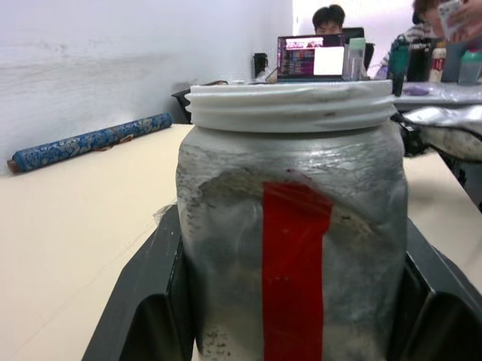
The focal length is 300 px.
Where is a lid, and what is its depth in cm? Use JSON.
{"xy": [300, 107], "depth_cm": 5.6}
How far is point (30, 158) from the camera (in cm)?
64.1
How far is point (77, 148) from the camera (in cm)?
72.5
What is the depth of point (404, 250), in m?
0.063
